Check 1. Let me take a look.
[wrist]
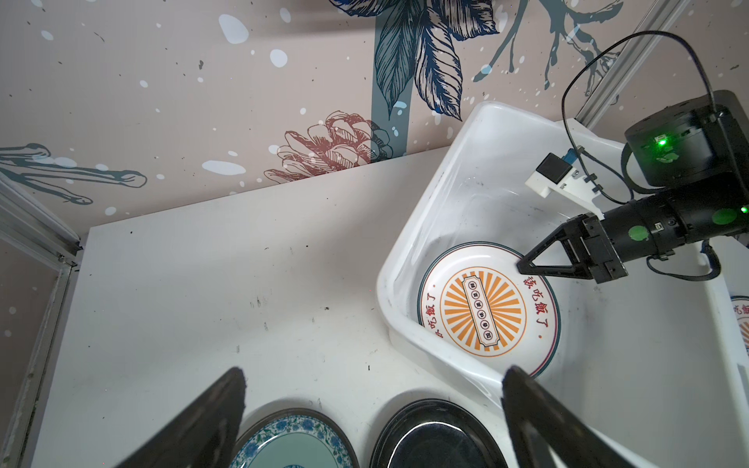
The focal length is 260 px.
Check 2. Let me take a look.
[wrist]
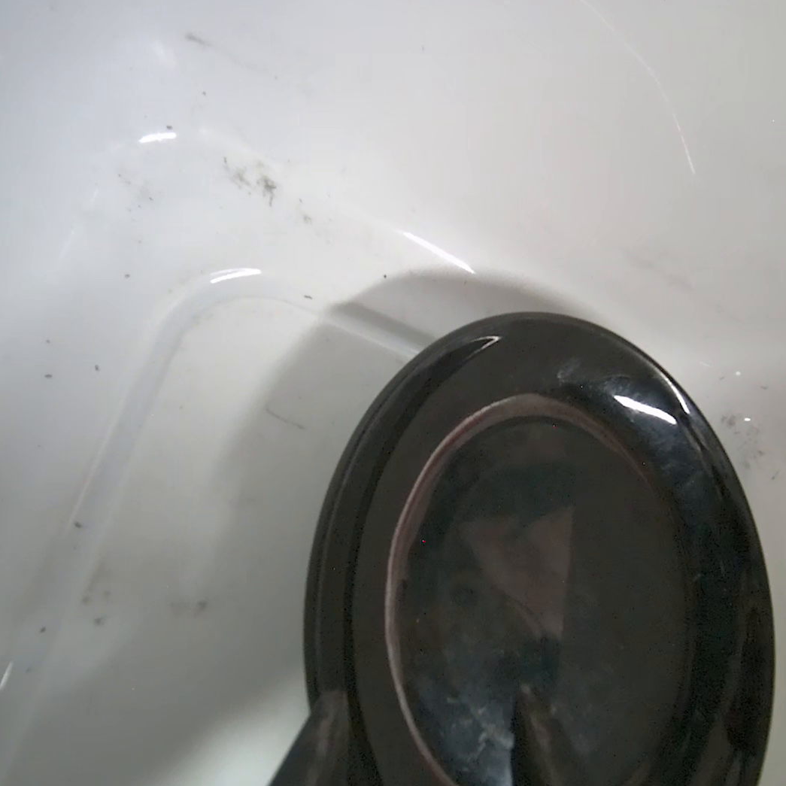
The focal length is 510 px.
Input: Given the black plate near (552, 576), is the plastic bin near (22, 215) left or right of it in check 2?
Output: left
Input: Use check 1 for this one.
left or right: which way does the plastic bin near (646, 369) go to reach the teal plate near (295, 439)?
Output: left
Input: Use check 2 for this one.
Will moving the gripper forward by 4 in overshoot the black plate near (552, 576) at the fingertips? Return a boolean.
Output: true
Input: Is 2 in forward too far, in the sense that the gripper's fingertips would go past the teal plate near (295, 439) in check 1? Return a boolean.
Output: false
